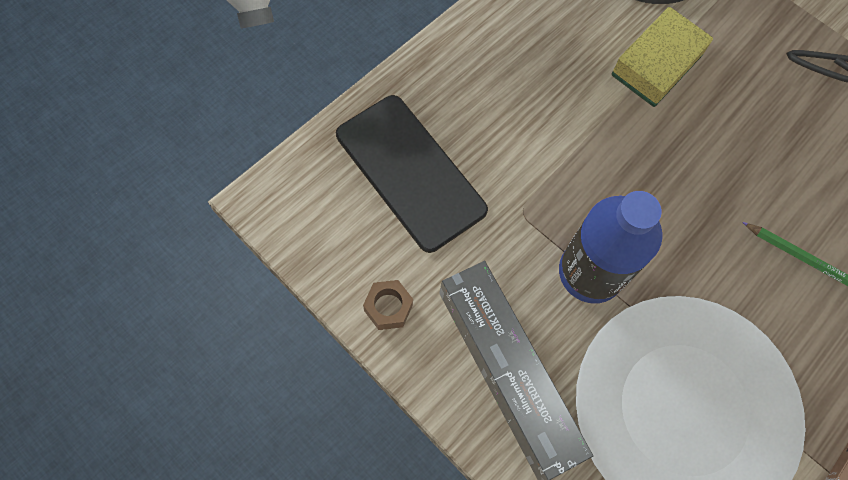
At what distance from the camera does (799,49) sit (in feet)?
2.591

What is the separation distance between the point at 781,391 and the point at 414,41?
1.575 ft

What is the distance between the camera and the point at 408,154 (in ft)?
2.383

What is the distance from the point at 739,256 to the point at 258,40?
133.0cm

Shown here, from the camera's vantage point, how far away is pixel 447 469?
1.435m

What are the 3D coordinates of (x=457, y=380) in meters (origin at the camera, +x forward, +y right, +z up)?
(0.662, 0.029, -0.123)

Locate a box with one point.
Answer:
(514,373)

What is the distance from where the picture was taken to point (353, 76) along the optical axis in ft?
5.655

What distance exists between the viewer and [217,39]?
5.725 feet

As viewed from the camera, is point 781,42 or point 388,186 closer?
point 388,186

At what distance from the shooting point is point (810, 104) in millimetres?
767

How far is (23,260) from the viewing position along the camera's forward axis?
60.94 inches

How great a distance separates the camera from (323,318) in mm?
677

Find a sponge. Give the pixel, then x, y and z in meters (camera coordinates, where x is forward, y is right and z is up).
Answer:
[661, 56], at (0.744, 0.234, 0.180)

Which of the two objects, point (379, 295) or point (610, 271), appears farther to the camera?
point (379, 295)

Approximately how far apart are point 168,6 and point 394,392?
56.14 inches

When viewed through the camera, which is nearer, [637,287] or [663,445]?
[663,445]

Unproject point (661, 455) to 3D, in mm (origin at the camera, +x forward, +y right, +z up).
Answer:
(639, 201, -182)

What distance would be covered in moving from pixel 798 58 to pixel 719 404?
1.229 ft
